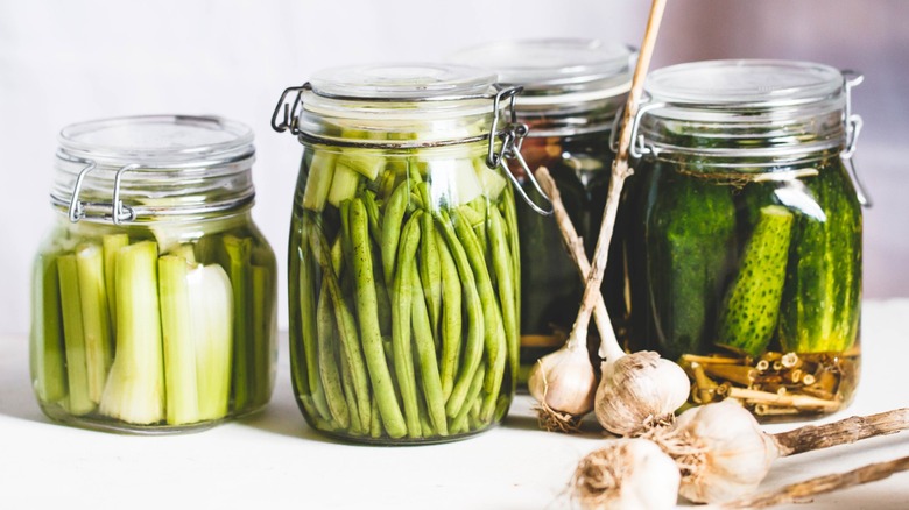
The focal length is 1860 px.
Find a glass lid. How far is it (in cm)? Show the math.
Pixel: (745, 83)
Edges: (645, 85), (840, 83)
Size in pixels = √((840 − 645)² + (85 − 83)²) = 195 px
Actual size ≈ 9.7 cm
Depth = focal length × actual size ÷ size in pixels = 1860 × 9.7 ÷ 195 = 92.5 cm
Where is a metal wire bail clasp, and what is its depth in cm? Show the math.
Pixel: (852, 134)
Edges: (847, 70), (859, 203)
Size in pixels = √((859 − 847)² + (203 − 70)²) = 134 px
Actual size ≈ 6.6 cm
Depth = focal length × actual size ÷ size in pixels = 1860 × 6.6 ÷ 134 = 91.6 cm
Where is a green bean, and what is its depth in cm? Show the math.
Pixel: (373, 324)
Edges: (354, 198), (392, 436)
Size in pixels = √((392 − 354)² + (436 − 198)²) = 241 px
Actual size ≈ 11.2 cm
Depth = focal length × actual size ÷ size in pixels = 1860 × 11.2 ÷ 241 = 86.4 cm
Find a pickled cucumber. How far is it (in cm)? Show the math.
Pixel: (824, 269)
Edges: (815, 351), (836, 167)
Size in pixels = √((836 − 815)² + (351 − 167)²) = 185 px
Actual size ≈ 8.9 cm
Depth = focal length × actual size ÷ size in pixels = 1860 × 8.9 ÷ 185 = 89.5 cm
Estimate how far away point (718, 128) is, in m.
0.892
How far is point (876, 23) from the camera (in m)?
1.182
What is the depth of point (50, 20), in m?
1.197
